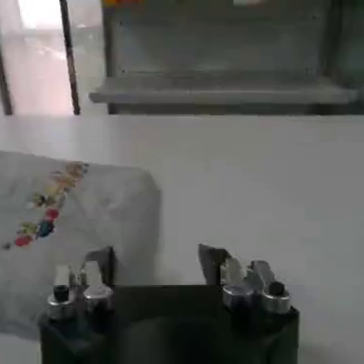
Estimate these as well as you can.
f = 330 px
From the camera, how far is point 55,64?
=> 169.3 cm
how much deeper in the frame is point 306,163 than point 235,228
=> 13.5 cm
Is point 285,25 nearer the camera than point 3,80 is? (yes/no)
=> yes
Determine whether point 276,174 or point 132,150 is closer to the camera.
=> point 276,174
Can you measure point 285,25 to point 3,80?
=> 146.4 cm
Taking depth into account, what's the distance between point 132,150 and point 306,163?
=> 23.2 cm
